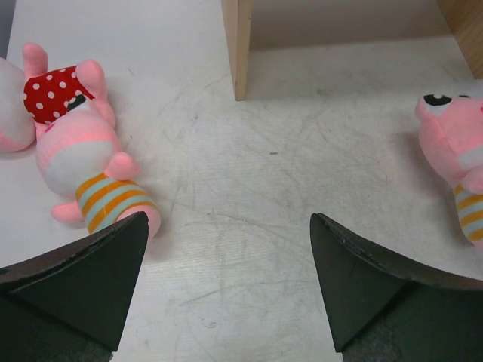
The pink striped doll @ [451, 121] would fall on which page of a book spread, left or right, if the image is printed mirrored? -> left
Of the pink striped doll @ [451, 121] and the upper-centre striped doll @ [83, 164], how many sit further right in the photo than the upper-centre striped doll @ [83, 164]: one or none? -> one
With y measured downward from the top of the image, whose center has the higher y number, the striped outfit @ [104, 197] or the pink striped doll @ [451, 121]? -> the striped outfit
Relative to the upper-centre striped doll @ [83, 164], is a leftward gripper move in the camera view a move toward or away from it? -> toward
